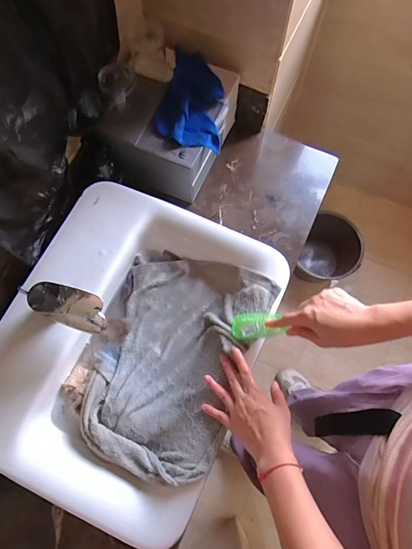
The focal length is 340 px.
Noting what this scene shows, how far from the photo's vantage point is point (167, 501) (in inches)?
21.01

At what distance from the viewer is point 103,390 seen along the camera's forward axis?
599 millimetres

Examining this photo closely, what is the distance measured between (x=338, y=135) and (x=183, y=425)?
1231 mm

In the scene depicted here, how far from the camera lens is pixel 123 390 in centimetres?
60.4

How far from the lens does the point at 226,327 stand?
2.031 ft

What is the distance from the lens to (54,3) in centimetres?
47.9

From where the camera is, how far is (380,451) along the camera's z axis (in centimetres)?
39.0

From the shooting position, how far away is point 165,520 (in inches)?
20.48

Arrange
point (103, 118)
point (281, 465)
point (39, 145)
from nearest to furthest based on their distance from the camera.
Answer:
point (281, 465) → point (39, 145) → point (103, 118)

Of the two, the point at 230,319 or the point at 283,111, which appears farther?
the point at 283,111

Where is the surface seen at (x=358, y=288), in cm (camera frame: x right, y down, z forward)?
(64.3, 6.3, 146.9)

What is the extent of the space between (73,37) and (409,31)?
91.8 cm

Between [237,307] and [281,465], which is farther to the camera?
[237,307]

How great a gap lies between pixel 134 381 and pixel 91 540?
0.942 ft

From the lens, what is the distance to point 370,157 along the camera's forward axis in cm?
135.0

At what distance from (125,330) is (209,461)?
28.2cm

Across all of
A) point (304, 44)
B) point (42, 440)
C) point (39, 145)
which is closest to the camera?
point (39, 145)

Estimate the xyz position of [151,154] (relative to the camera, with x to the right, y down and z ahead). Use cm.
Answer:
(-10.7, -23.3, 68.2)

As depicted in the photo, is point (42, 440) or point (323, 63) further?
point (323, 63)

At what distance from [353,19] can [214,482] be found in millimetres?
1493

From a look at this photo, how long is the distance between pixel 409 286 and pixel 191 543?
4.220 ft

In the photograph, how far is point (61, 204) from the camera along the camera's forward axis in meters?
0.68

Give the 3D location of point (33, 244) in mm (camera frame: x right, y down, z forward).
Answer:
(-333, -57, 659)
